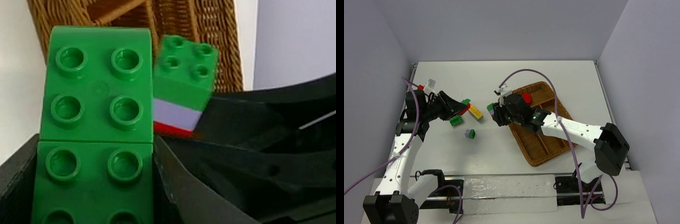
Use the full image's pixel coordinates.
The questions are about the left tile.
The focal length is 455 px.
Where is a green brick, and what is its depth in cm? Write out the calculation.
Pixel: (94, 95)
Endpoints: (46, 83), (152, 86)
Apparent size = √((152 - 46)² + (86 - 83)²) = 106 px
True size ≈ 3.1 cm
Depth = focal length × true size / apparent size = 455 × 3.1 / 106 = 13.3 cm
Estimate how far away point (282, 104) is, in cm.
27.2
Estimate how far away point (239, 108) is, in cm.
27.9
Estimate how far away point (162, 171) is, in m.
0.11
